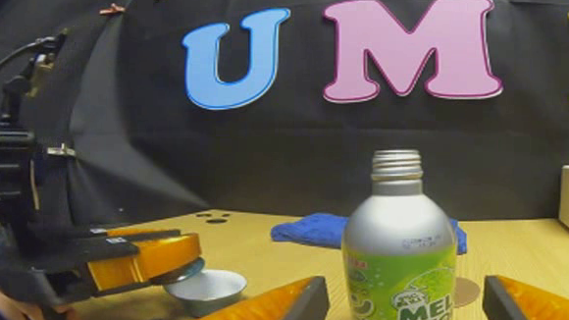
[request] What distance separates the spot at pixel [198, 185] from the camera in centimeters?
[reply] About 83.1cm.
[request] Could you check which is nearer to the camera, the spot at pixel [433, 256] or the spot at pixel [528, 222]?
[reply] The spot at pixel [433, 256], I think.
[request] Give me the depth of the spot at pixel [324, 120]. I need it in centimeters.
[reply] Maybe 70.5cm.
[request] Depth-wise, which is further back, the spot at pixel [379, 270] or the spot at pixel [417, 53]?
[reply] The more distant is the spot at pixel [417, 53].
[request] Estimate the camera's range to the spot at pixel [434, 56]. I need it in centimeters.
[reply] Close to 58.2cm.
